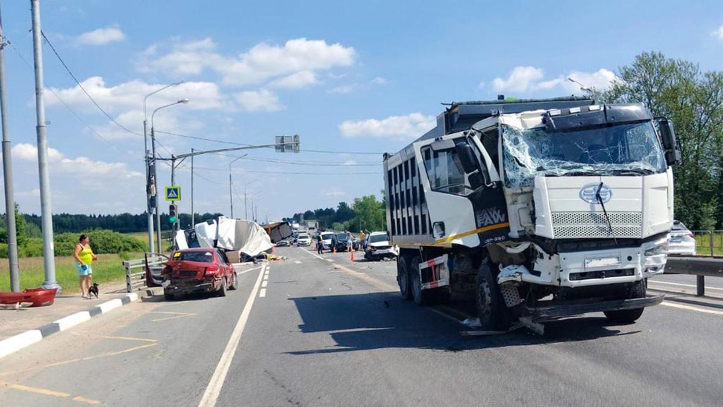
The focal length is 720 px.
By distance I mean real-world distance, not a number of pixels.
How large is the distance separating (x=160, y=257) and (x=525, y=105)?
19.1m

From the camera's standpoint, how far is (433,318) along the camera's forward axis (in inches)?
528

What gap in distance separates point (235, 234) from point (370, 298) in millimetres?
30880

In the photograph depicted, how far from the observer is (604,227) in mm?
9375

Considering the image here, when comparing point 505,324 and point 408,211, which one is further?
point 408,211

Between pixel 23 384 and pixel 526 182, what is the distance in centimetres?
690

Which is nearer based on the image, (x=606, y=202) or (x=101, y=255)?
(x=606, y=202)

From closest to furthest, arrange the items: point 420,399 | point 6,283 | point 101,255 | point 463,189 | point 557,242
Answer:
point 420,399 → point 557,242 → point 463,189 → point 6,283 → point 101,255

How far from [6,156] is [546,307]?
1511cm

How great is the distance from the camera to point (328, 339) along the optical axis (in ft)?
37.1

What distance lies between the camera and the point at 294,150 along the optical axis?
35.0m

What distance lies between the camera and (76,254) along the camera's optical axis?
19.6 metres

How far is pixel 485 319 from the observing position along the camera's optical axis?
10.9 metres

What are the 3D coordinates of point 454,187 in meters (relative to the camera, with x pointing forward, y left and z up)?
(11.47, -1.48, 0.25)

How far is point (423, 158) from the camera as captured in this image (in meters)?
13.3

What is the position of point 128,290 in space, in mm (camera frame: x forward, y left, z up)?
(22234, 7219, -2683)

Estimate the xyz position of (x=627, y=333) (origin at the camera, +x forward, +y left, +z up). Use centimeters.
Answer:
(1030, -381, -186)

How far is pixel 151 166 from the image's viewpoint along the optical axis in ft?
109

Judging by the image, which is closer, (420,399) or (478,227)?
(420,399)

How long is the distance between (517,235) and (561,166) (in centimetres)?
110

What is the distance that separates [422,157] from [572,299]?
4479mm

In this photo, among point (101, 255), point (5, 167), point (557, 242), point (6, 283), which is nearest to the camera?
point (557, 242)

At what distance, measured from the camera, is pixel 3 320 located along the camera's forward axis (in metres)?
14.9
